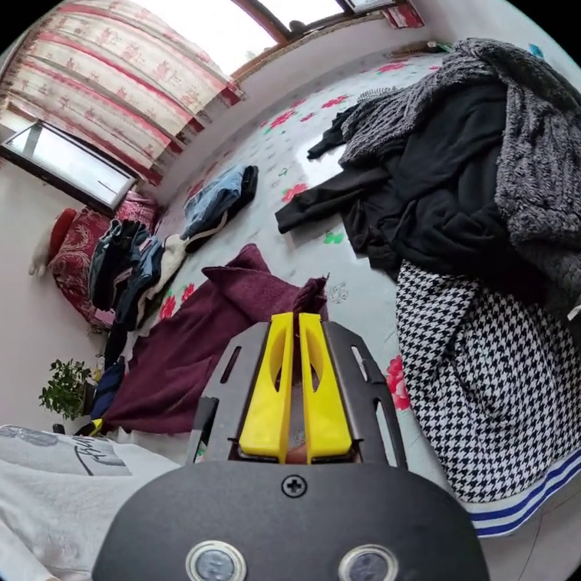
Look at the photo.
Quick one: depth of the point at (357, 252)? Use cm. 46 cm.
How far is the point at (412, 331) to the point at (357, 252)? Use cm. 23 cm.
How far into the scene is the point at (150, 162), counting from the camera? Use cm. 173 cm.
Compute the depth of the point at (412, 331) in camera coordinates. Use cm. 29 cm.
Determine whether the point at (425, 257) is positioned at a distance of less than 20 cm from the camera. No.
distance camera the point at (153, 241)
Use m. 1.06 m.
